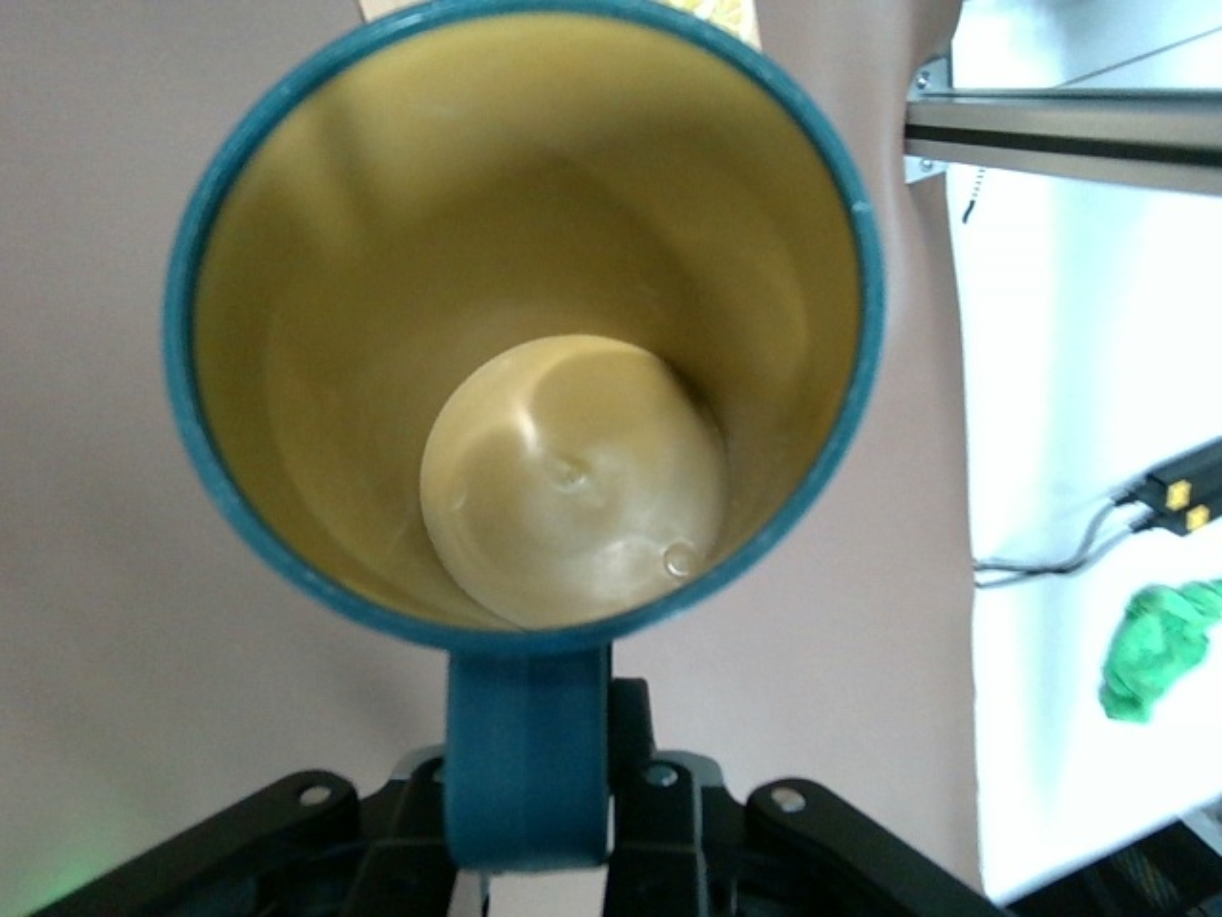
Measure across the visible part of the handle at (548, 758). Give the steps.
Physical size ≈ 2.1 cm
Edge pixels: (445, 758), (606, 758)
Size in the image = 606 − 445 = 161 px
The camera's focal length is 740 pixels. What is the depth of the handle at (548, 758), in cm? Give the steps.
Distance = focal length × physical size ÷ size in the image = 740 × 2.1 ÷ 161 = 9.7 cm
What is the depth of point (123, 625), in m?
0.565
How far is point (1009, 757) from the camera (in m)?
1.010
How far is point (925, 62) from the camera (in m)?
0.535
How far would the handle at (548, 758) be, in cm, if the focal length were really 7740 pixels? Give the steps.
Distance = focal length × physical size ÷ size in the image = 7740 × 2.1 ÷ 161 = 101.0 cm
